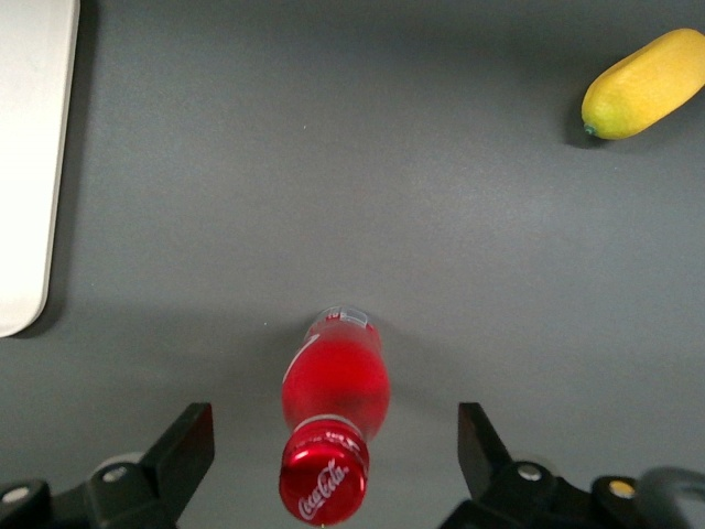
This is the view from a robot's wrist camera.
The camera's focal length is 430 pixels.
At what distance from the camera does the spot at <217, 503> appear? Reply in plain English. The spot at <217, 503> has a depth from the camera of 313 mm.
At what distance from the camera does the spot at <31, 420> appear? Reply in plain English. The spot at <31, 420> has a depth from the camera of 305 mm.
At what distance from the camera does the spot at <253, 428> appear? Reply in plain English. The spot at <253, 428> has a depth from the camera of 310 mm.
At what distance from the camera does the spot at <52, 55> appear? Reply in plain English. The spot at <52, 55> has a depth from the camera of 290 mm.
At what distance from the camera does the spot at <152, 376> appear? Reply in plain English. The spot at <152, 376> has a depth from the camera of 306 mm.
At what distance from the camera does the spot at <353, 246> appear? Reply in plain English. The spot at <353, 246> has a depth from the camera of 306 mm.
